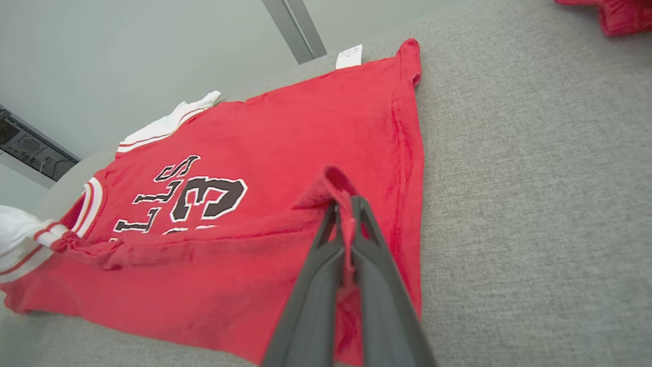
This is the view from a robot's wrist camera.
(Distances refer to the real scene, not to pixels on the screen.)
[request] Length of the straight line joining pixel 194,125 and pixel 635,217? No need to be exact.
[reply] I'd say 39 cm.
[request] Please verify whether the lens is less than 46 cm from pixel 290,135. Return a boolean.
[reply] true
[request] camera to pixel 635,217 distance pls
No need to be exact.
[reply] Approximately 11 cm.
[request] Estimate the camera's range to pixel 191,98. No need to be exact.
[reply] The depth is 80 cm.
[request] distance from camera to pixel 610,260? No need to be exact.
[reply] 11 cm.
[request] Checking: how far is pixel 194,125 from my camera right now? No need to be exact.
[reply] Somewhere near 35 cm.
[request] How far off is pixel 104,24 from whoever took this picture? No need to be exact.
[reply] I'd estimate 65 cm.
